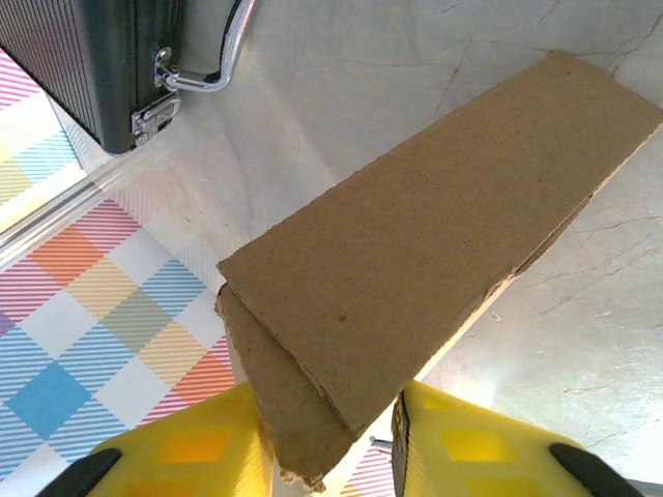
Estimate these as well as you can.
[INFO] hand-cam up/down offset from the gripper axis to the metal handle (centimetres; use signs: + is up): 5.6
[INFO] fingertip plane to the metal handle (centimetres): 20.5
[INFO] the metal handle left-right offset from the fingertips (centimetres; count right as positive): -9.6
